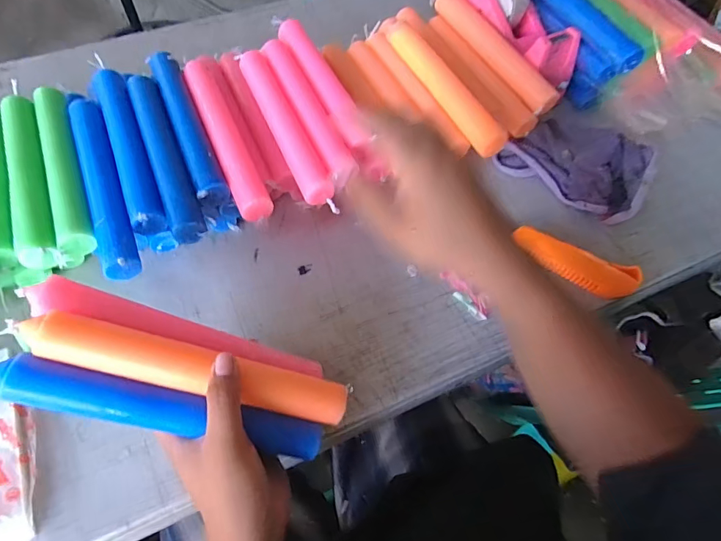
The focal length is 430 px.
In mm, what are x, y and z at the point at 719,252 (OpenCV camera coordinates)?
(372, -18, 473)

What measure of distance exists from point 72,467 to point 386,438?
12.93 inches

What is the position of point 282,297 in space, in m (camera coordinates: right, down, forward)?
(-0.074, 0.026, 0.401)

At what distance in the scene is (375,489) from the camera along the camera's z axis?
49.7 centimetres

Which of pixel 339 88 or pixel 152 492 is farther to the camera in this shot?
pixel 339 88

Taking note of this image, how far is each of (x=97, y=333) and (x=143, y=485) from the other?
139 millimetres

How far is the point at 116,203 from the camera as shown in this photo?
1.165ft

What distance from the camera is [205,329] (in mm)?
299

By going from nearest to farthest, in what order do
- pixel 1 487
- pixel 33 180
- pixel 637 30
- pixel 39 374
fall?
pixel 39 374, pixel 1 487, pixel 33 180, pixel 637 30

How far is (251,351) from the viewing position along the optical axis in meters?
0.304

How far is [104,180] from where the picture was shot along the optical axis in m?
0.365

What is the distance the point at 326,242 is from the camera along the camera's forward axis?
434mm

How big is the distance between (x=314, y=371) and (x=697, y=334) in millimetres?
596

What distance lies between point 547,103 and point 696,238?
0.699 ft

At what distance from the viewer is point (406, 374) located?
1.237 ft

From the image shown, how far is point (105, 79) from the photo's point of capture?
42.5 cm

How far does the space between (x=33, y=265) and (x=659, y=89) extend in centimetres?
64.1

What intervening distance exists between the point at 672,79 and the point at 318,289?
46.1 cm

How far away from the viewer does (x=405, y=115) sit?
30.3cm

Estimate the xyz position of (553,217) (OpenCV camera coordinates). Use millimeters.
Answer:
(210, -57, 489)

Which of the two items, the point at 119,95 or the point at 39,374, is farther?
the point at 119,95

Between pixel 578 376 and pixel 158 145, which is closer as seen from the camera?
pixel 578 376

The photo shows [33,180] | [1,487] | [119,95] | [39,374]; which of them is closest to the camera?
[39,374]
